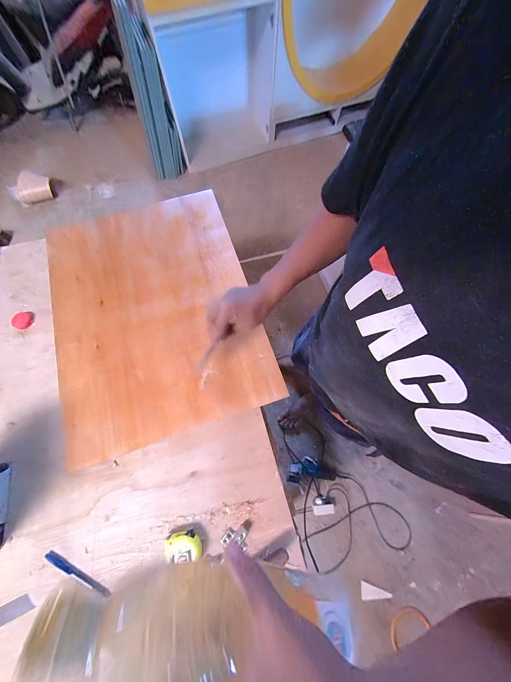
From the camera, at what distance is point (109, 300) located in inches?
23.72

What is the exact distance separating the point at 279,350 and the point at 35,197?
7.747 ft

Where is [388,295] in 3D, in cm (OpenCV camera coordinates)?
(12.1, -4.1, 20.4)

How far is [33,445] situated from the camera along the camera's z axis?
1.693 feet

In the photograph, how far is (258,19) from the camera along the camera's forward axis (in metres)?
1.195

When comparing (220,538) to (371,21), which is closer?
(220,538)

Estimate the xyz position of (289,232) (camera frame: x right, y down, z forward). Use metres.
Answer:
(0.286, -0.927, 1.914)

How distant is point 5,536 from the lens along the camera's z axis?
0.459 m

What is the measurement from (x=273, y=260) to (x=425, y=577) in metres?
1.967

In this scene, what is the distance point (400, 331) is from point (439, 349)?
33 mm

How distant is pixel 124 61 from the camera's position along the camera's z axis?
5.762 feet

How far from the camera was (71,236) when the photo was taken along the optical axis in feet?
2.104

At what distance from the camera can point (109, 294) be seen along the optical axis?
0.616 metres

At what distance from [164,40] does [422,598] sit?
323.4 centimetres

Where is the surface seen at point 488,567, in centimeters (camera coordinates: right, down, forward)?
(114.4, 110.9, 110.1)

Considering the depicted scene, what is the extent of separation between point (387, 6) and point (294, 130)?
855 millimetres

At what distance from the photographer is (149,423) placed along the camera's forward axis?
51.2 cm

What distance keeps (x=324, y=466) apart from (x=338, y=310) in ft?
4.084

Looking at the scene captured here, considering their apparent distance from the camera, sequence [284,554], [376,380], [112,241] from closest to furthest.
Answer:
[376,380], [284,554], [112,241]

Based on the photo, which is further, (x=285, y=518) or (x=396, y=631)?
(x=396, y=631)

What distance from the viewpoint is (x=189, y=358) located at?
1.855 ft

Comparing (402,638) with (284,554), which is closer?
(284,554)

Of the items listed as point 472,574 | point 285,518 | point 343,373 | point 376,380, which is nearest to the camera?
point 376,380
